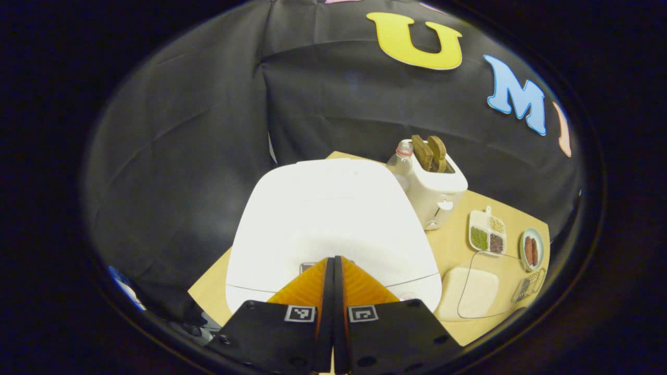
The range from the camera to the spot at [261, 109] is 25.4 inches.
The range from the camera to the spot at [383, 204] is 8.6 inches.
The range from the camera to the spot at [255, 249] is 6.6 inches.
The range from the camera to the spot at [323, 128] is 26.1 inches.
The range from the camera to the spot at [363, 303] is 2.9 inches.
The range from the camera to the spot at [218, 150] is 22.0 inches.
